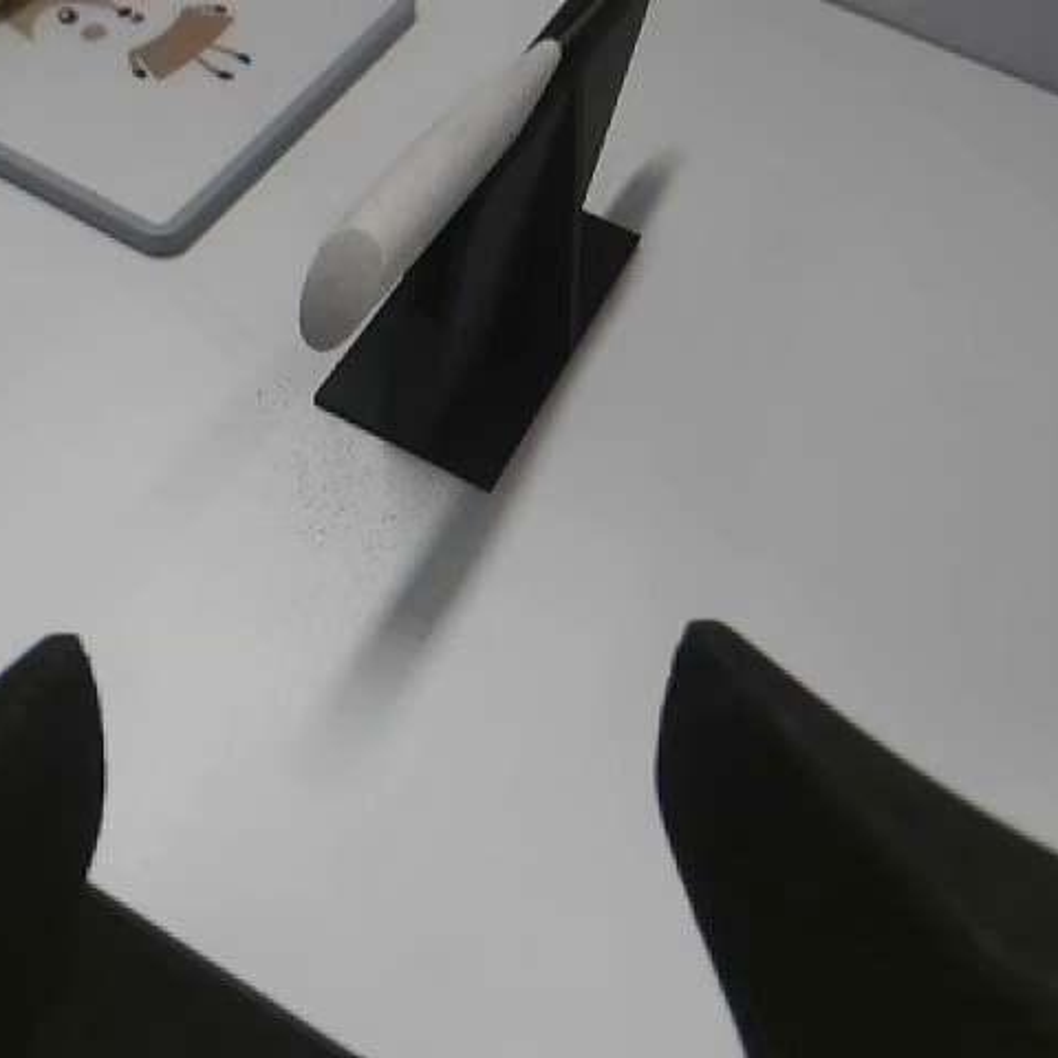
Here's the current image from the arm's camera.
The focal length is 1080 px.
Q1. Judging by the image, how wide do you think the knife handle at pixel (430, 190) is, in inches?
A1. 0.8in

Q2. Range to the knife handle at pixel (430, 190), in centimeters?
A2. 27.8cm

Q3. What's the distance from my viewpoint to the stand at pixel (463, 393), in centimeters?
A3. 42.1cm

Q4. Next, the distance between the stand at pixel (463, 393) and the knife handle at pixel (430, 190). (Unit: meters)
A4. 0.150m

